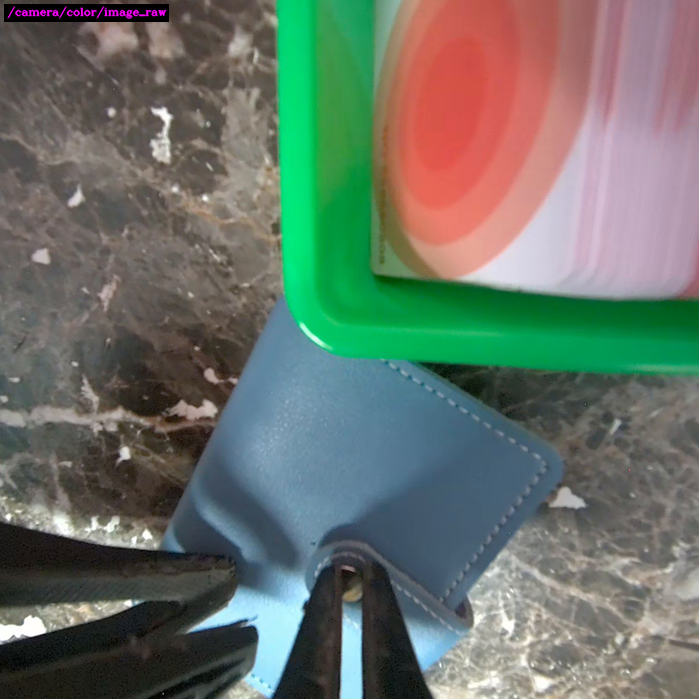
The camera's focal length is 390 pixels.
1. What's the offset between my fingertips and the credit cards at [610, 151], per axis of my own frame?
31 millimeters to the right, then 88 millimeters up, then 10 millimeters back
